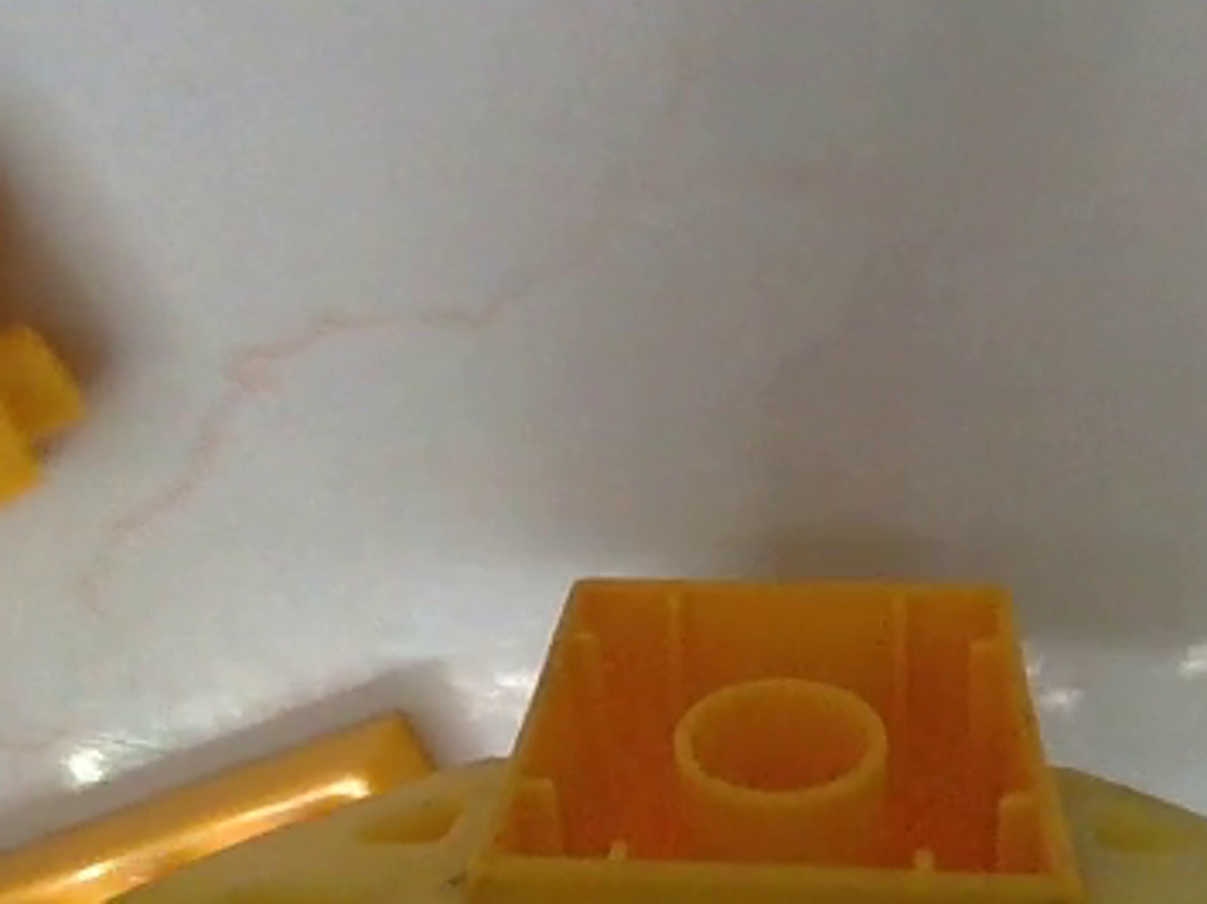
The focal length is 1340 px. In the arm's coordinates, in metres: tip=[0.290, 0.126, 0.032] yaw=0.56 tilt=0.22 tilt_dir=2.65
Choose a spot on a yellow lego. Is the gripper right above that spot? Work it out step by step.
Yellow lego: at (779, 741)
Going straight down, the gripper lands at: (779, 837)
Offset right in the picture ≈ 0.001 m
Offset up in the picture ≈ 0.009 m
Picture right, in the arm's axes = (cos(yaw), sin(yaw)) = (cos(0.56), sin(0.56)) = (0.847, 0.531)
Picture up, in the arm's axes = (-sin(yaw), cos(yaw)) = (-0.531, 0.847)
Move = offset right * picture right + offset up * picture up = 0.001 * (0.847, 0.531) + 0.009 * (-0.531, 0.847) = (-0.004, 0.008) m
Goal = tip + move = (0.290, 0.126) + (-0.004, 0.008) = (0.286, 0.134) m
Distance to move = sqrt((-0.004)^2 + 0.008^2) = 0.009 m
Lined up (within 0.02 m)? 0.009 < 0.02, so yes
